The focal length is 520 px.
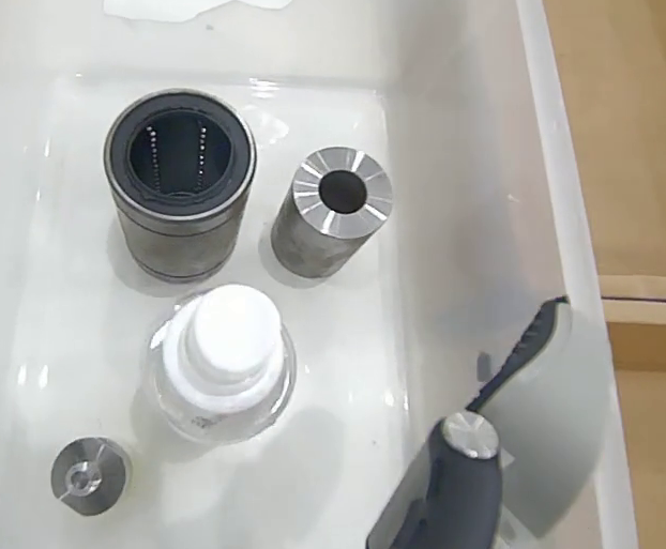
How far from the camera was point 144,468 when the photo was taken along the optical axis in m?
0.196

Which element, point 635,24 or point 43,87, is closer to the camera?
point 43,87

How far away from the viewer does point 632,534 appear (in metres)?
0.135

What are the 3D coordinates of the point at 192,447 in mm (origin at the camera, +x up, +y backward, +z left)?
(-72, -204, 58)

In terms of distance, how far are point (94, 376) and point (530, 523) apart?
17.1 cm

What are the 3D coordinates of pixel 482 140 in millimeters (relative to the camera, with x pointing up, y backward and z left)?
(48, -196, -52)

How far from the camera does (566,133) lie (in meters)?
0.168

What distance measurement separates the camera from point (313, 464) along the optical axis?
0.215 metres

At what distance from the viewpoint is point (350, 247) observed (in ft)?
0.663

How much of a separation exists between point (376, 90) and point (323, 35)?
0.044 m

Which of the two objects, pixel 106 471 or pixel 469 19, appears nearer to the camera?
pixel 106 471

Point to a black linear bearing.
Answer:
(181, 196)

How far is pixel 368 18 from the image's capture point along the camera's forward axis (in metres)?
0.234

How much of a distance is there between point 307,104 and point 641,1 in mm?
225

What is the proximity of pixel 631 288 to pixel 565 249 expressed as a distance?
0.053 m

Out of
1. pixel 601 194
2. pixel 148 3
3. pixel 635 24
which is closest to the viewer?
pixel 148 3

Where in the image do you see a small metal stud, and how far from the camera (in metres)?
(92, 476), 0.146 metres

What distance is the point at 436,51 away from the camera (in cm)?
23.4

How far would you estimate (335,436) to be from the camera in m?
0.221
